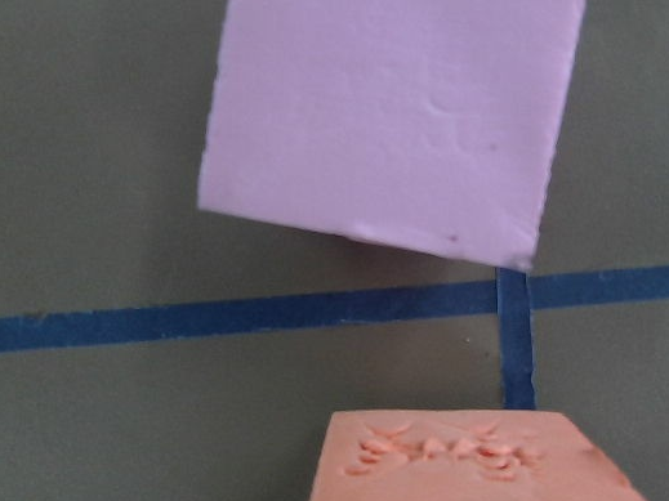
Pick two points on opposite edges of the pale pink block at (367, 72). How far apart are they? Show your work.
Physical span ≈ 6.1 cm
Opposite edges: (220, 47), (562, 105)
Span in pixels = sqrt((562 - 220)^2 + (105 - 47)^2) = 347 px
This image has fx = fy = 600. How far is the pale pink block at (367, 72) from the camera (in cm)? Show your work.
Distance = focal length * physical span / span in pixels = 600 * 6.1 / 347 = 10.5 cm
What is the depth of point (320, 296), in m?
0.169
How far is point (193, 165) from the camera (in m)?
0.164
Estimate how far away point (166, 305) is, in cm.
16.7
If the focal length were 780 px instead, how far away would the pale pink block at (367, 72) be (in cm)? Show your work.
Distance = focal length * physical span / span in pixels = 780 * 6.1 / 347 = 13.7 cm
